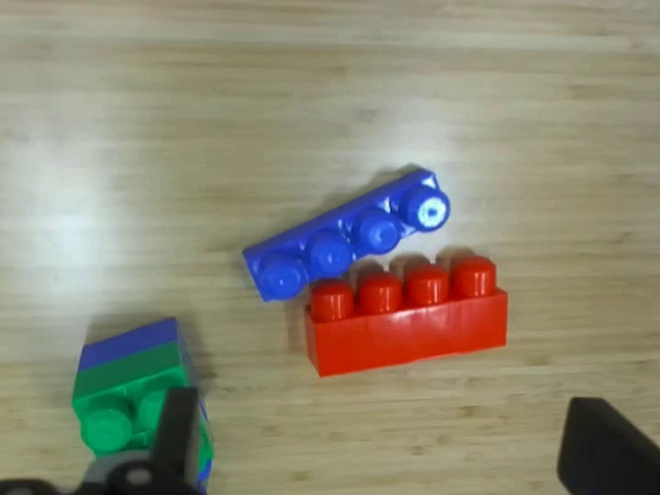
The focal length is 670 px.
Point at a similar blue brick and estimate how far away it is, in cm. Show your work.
Pixel: (311, 253)
Endpoints: (253, 280), (443, 192)
Apparent size = sqrt((443 - 253)^2 + (280 - 192)^2) = 209 px
Physical size: about 12.3 cm
Distance from the camera = focal length * physical size / apparent size = 670 * 12.3 / 209 = 39.4 cm
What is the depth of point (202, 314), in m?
0.438
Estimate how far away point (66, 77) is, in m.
0.372
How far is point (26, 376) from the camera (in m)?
0.434
